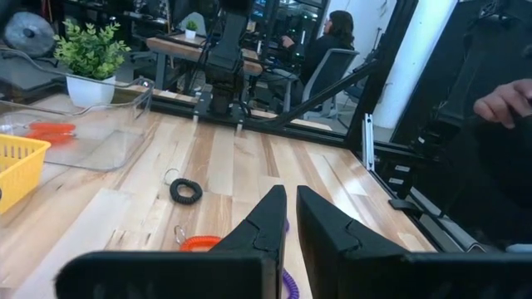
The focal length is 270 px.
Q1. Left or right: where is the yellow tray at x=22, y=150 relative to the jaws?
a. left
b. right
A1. a

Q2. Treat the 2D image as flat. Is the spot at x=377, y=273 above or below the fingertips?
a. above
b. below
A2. b

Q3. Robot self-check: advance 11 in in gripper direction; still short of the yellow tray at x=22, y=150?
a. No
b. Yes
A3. a

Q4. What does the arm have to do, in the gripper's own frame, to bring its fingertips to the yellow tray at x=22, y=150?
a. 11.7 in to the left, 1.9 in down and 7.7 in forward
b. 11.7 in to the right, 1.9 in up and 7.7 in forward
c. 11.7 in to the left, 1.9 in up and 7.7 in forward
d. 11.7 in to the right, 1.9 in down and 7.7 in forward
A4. a

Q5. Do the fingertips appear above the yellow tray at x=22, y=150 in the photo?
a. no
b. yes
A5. a

